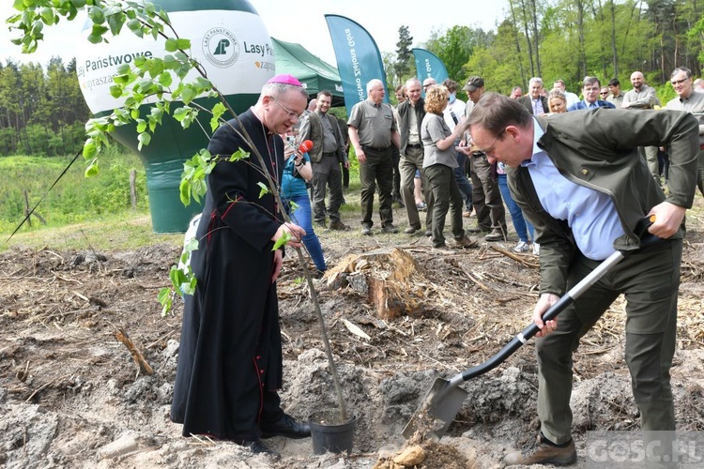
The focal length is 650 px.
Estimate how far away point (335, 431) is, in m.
3.43
